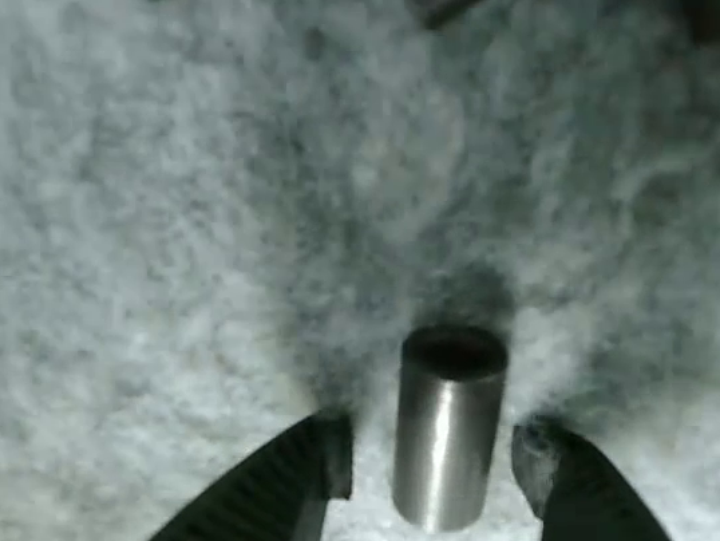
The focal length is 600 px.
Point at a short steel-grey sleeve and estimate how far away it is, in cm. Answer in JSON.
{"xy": [450, 409], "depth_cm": 10.7}
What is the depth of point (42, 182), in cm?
10.6
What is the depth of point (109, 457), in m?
0.139
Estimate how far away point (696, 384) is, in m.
0.111
